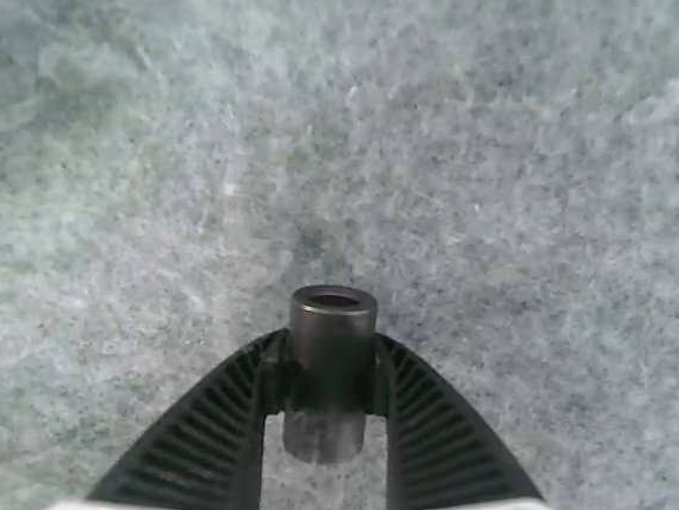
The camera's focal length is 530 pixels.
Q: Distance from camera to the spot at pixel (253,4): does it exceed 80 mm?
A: yes
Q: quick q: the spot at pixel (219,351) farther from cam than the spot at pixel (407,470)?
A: yes
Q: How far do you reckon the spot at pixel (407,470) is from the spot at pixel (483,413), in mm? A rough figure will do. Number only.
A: 59
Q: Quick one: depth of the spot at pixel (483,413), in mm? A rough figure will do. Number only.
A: 140
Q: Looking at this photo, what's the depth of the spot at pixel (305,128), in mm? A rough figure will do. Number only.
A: 132
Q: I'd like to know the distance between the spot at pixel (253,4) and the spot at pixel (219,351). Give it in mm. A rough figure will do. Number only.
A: 86
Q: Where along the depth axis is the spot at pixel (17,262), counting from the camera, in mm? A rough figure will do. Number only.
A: 138
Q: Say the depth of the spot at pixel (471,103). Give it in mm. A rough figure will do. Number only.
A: 129
